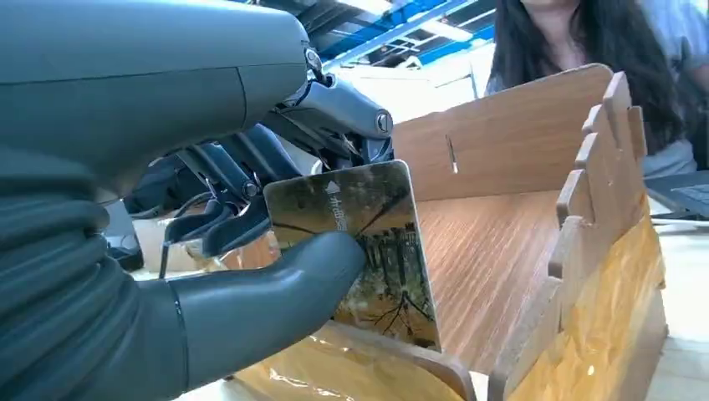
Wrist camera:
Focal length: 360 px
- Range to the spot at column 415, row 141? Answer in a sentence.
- The distance from the camera to the spot at column 415, row 141 is 0.285 m.
